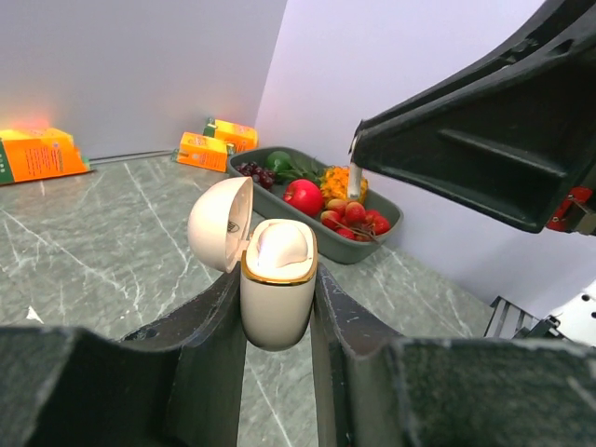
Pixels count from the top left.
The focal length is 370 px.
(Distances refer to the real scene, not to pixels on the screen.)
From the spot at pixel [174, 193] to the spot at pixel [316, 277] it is 620 mm.
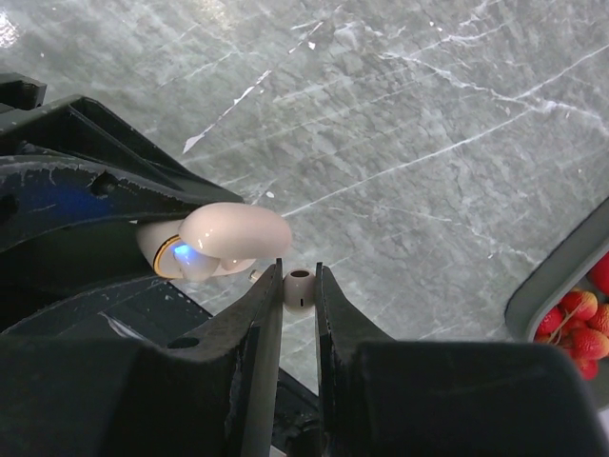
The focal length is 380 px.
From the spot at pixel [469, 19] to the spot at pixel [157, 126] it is 316 mm.
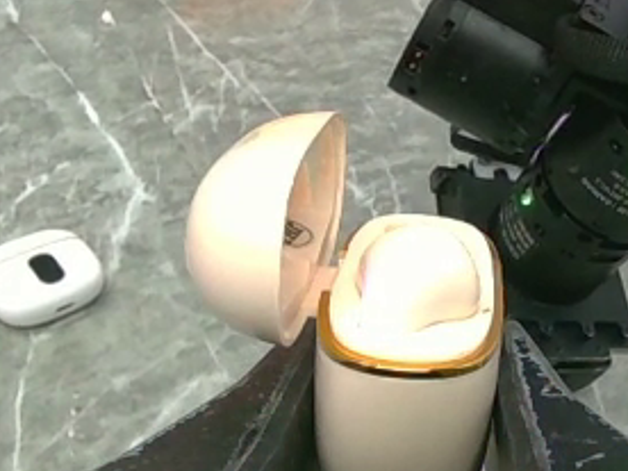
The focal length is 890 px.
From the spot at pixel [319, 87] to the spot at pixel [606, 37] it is 361 mm.
